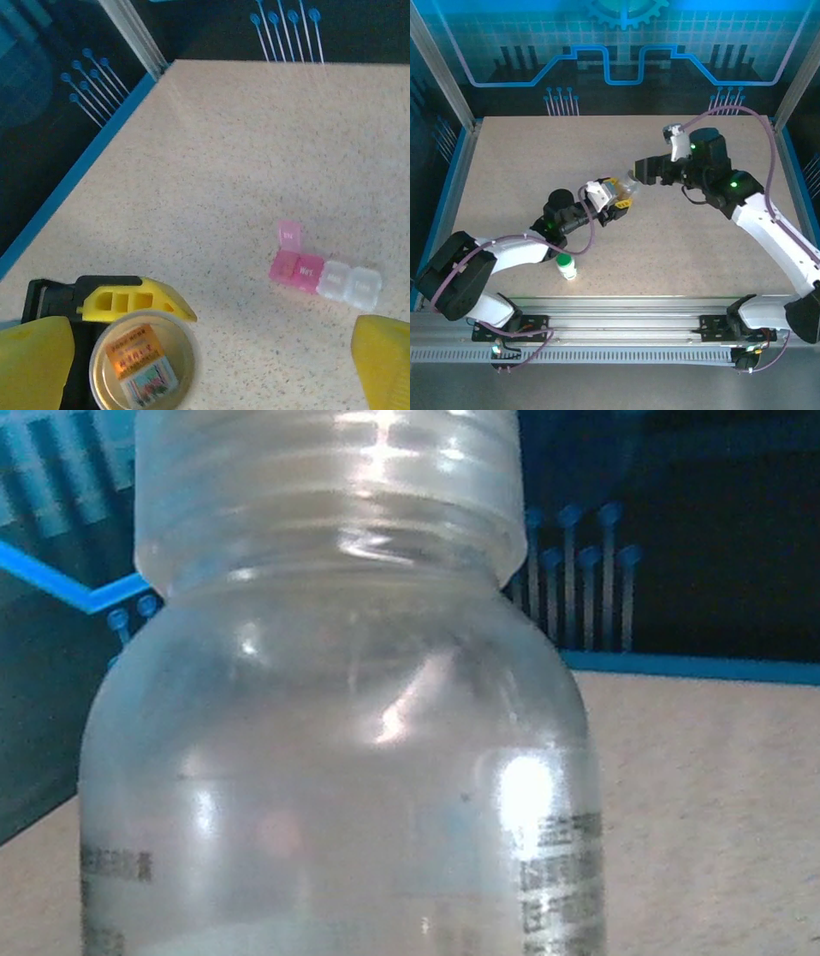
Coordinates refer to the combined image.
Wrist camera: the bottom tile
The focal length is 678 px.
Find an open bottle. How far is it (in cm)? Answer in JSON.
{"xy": [327, 833], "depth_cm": 4.7}
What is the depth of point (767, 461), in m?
0.527
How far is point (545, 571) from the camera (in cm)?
66.8
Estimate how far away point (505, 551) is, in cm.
6.3
